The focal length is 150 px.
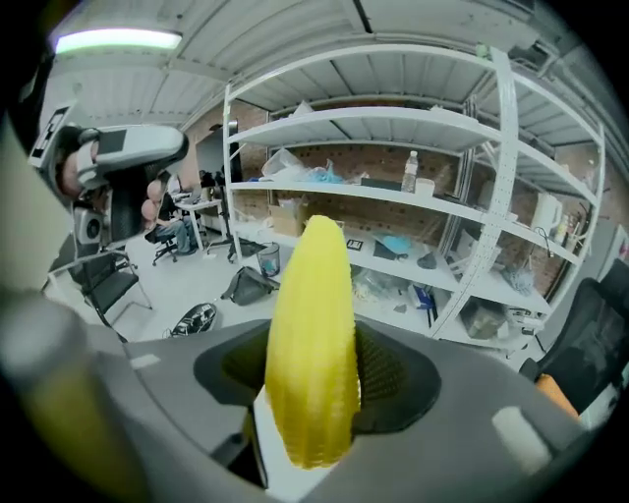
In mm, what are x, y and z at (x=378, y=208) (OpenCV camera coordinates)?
(582, -362, 1284)

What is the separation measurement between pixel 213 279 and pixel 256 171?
4.860ft

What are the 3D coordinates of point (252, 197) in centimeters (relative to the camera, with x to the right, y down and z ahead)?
(-94.4, -74.1, 203.7)

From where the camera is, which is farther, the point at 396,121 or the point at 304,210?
the point at 304,210

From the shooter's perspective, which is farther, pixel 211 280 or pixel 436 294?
pixel 211 280

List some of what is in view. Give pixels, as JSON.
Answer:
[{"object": "corn cob", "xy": [309, 344]}]

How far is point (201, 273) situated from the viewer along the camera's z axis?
1572mm

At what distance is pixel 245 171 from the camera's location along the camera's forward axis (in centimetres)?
190.7

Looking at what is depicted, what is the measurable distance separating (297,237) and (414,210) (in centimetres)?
102.6

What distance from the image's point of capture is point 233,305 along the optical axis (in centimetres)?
121.8

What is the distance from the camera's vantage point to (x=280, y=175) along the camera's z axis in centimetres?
106.2

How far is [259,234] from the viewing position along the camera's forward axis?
1234mm

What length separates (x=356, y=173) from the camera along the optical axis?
1263 mm

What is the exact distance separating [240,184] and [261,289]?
96.5cm

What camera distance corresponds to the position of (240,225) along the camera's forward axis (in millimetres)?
1417

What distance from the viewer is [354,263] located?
90.2 cm

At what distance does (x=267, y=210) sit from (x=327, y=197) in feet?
3.018
